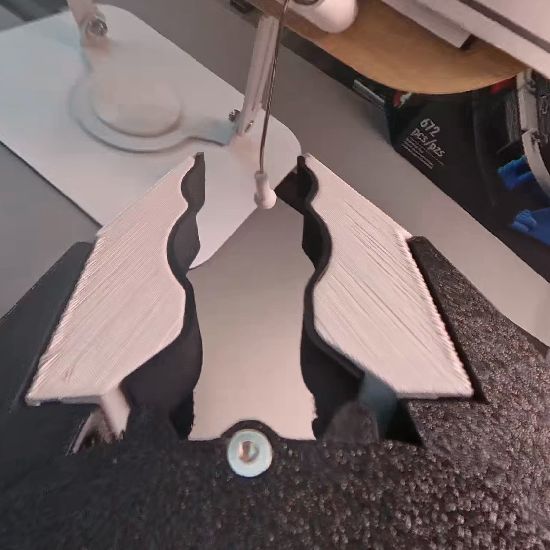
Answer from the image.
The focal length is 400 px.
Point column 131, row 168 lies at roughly 0.244 metres from the camera.
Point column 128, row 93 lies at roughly 0.259 metres from the camera.
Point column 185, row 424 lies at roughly 0.200 metres from the camera.
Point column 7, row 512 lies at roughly 0.051 metres from the camera.
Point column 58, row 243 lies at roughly 0.212 metres from the camera.
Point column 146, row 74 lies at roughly 0.276 metres from the camera.
